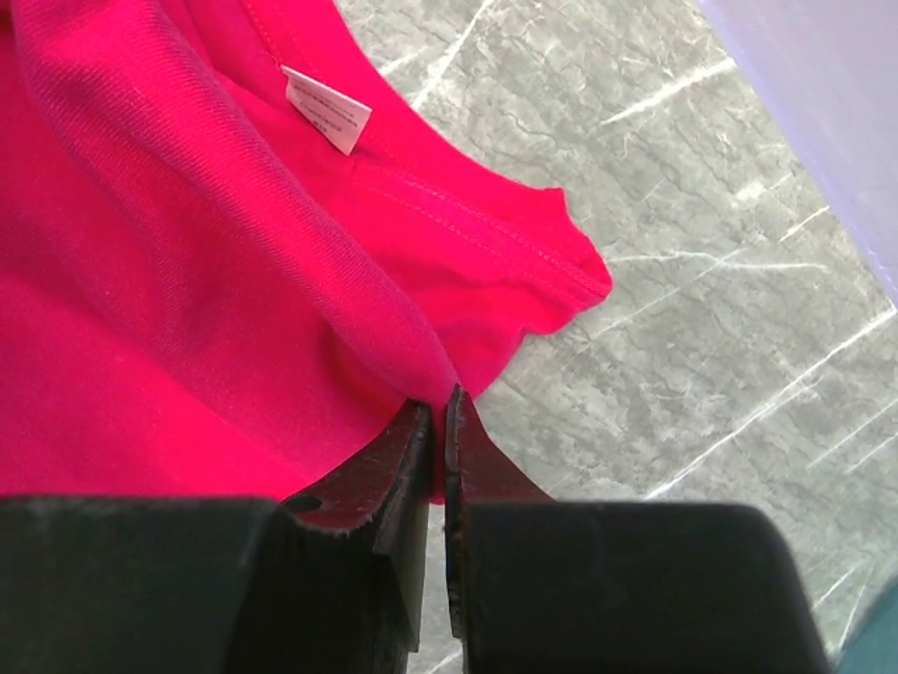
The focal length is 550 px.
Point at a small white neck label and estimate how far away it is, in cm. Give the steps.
Pixel: (338, 115)
Opposite edges: (286, 93), (360, 132)
Apparent size = √((360 - 286)² + (132 - 93)²) = 84 px
Actual size ≈ 2.7 cm
Depth = focal length · actual size / apparent size = 550 · 2.7 / 84 = 17.7 cm
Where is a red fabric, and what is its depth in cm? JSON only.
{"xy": [232, 294], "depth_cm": 15.5}
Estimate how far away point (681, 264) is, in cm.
23.0
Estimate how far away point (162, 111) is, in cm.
10.3
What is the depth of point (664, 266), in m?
0.23
